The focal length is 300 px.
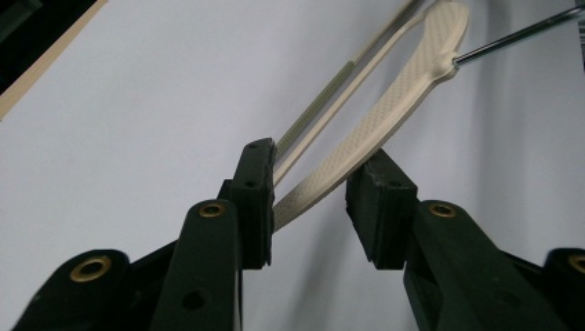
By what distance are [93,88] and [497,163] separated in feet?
1.156

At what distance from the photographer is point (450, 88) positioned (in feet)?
0.649

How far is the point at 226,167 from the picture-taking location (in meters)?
0.208

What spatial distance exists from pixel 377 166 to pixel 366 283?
8.6cm

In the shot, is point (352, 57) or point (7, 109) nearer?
point (352, 57)

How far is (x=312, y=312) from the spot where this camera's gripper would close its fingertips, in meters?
0.080

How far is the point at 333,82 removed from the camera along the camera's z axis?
224mm

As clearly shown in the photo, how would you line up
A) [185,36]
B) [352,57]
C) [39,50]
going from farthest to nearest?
[39,50] > [185,36] > [352,57]

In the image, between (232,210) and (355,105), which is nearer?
(232,210)

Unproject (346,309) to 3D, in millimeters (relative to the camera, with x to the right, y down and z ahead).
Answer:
(26, 70, 145)

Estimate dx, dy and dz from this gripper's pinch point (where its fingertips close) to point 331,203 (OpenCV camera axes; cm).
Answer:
(1.3, 2.0, 6.4)

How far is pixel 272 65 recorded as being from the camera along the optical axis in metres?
0.253

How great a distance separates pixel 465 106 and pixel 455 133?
0.022 metres

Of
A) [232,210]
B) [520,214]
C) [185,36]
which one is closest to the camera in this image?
[232,210]

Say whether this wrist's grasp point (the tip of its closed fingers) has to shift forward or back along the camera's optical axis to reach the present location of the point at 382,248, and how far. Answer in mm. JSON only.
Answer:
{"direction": "back", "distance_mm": 30}

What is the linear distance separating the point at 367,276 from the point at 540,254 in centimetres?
8.0

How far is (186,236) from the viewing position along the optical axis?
6.6cm

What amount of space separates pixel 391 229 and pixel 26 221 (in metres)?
0.275

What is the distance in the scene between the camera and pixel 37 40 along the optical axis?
0.949 m

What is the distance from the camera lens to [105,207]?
0.215 meters

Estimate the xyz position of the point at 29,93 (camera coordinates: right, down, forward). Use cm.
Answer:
(-29.1, -8.0, 32.9)

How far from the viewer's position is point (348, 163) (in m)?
0.087

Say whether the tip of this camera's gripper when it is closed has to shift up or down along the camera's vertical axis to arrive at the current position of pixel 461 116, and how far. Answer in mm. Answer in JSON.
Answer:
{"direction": "up", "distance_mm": 33}

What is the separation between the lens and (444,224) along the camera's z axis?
0.069 meters

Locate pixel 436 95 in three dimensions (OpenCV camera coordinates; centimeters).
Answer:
(9.5, -4.6, 19.8)

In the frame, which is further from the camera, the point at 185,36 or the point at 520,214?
the point at 185,36

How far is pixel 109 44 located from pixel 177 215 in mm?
262
